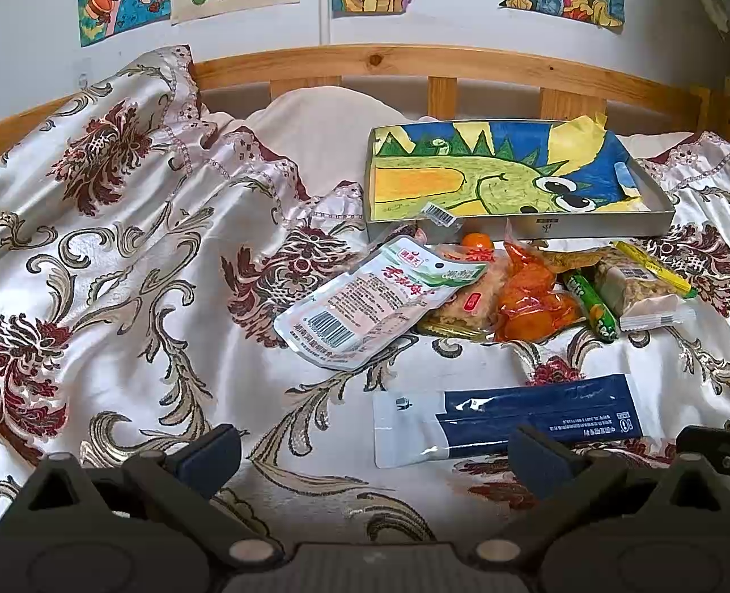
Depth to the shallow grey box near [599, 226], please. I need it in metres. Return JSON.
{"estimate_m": 0.391}
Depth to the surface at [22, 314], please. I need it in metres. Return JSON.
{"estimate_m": 0.256}
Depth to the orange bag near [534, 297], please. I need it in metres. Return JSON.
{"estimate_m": 0.277}
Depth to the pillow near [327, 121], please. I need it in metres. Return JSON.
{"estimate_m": 0.576}
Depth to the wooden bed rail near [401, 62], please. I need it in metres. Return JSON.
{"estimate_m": 0.590}
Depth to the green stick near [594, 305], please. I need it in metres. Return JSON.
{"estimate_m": 0.274}
